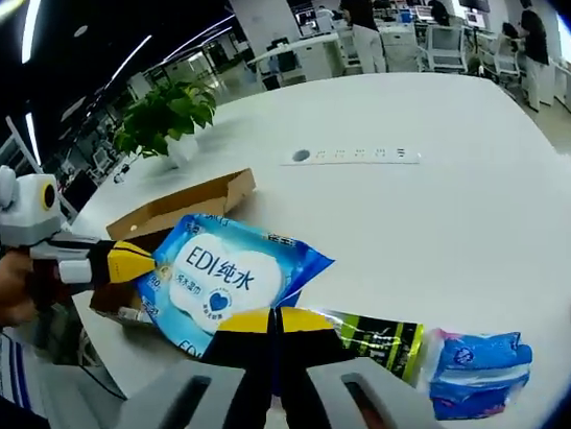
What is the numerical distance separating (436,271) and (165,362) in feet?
1.34

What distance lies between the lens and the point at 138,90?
4.41 meters

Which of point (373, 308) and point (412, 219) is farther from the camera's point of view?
point (412, 219)

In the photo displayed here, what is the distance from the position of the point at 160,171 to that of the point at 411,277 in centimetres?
87.4

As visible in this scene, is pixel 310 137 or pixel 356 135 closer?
pixel 356 135

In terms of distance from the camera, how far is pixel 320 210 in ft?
1.15

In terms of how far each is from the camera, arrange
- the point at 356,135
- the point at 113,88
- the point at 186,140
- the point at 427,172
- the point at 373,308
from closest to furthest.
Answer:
the point at 373,308
the point at 427,172
the point at 356,135
the point at 186,140
the point at 113,88

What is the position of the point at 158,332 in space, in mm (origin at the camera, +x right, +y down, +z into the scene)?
(-215, 204, 290)

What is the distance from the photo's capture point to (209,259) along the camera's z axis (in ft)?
0.56

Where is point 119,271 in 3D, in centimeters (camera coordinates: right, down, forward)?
(-14.3, 5.1, 14.7)

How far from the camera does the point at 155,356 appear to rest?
0.26 metres

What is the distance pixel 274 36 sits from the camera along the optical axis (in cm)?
393.2

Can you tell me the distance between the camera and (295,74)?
3837 mm

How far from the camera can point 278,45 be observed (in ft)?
10.70

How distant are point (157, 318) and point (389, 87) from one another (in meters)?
0.81

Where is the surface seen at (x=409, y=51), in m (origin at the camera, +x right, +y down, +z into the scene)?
(1.478, -1.877, 1.723)

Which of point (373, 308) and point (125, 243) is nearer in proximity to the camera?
point (125, 243)

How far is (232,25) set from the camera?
389.7cm

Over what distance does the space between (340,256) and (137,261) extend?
0.794 feet

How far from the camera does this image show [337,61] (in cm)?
260.2

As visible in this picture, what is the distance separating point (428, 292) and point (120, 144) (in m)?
0.85

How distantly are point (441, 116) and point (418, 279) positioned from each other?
0.43 m

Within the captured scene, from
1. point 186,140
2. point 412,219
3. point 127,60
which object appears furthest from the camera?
point 127,60
